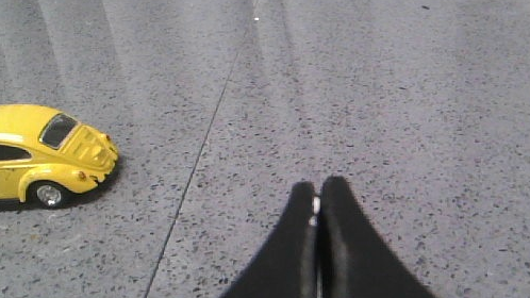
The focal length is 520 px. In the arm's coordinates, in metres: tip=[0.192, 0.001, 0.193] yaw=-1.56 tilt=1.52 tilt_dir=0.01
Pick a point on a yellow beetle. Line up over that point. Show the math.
Yellow beetle: at (42, 156)
Where the gripper would land: below the image
Gap right in the image: about -0.138 m
Gap up in the image: about 0.118 m
Image right, in the arm's axes = (cos(yaw), sin(yaw)) = (cos(-1.56), sin(-1.56)) = (0.011, -1.000)
Image up, in the arm's axes = (-sin(yaw), cos(yaw)) = (1.000, 0.011)
Move = gap right * image right + gap up * image up = -0.138 * (0.011, -1.000) + 0.118 * (1.000, 0.011) = (0.116, 0.139) m
Goal = tip + move = (0.192, 0.001) + (0.116, 0.139) = (0.308, 0.140) m
Distance to move = sqrt(0.116^2 + 0.139^2) = 0.181 m
Lined up to begin with (within 0.02 m)? 0.181 >= 0.02, so no
